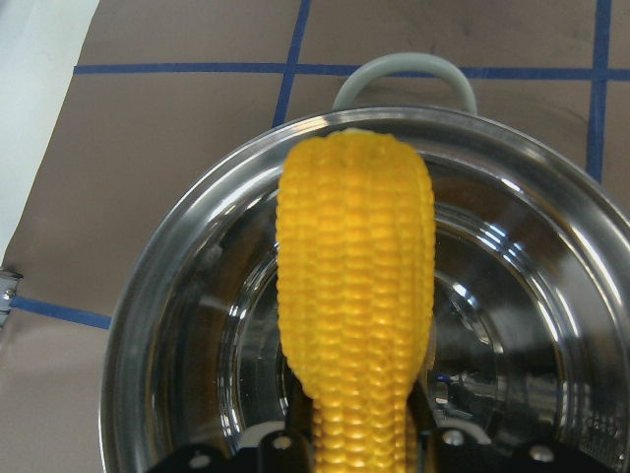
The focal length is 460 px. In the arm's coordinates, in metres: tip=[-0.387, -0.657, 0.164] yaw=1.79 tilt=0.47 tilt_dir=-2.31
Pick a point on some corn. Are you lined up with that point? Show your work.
Corn: at (355, 224)
Spot straight below the gripper: (352, 401)
Gap right in the picture ≈ 0.011 m
Gap up in the picture ≈ 0.053 m
Picture right, in the arm's axes = (cos(yaw), sin(yaw)) = (cos(1.79), sin(1.79)) = (-0.217, 0.976)
Picture up, in the arm's axes = (-sin(yaw), cos(yaw)) = (-0.976, -0.217)
Move = gap right × picture right + gap up × picture up = 0.011 × (-0.217, 0.976) + 0.053 × (-0.976, -0.217) = (-0.054, -0.001) m
New position = tip + move = (-0.387, -0.657) + (-0.054, -0.001) = (-0.441, -0.658) m
Distance to move = √((-0.054)² + (-0.001)²) = 0.054 m
Lined up (within 0.02 m)? 0.054 ≥ 0.02, so no
